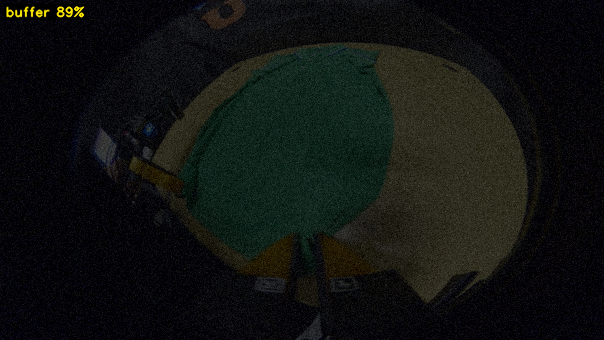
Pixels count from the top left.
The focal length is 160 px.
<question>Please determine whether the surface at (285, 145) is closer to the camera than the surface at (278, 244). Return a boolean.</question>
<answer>False</answer>
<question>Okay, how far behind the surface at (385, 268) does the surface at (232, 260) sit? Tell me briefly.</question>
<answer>Around 4.8 centimeters deeper.</answer>
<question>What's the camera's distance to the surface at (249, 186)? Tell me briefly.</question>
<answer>It's 18.6 centimeters away.</answer>
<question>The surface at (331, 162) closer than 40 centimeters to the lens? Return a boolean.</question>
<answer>True</answer>
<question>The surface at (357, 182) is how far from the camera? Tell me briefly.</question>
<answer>Somewhere near 14.5 centimeters.</answer>
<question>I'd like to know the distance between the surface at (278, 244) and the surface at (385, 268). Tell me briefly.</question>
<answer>About 10.2 centimeters.</answer>
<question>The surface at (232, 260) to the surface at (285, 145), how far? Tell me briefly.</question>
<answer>About 18.1 centimeters apart.</answer>
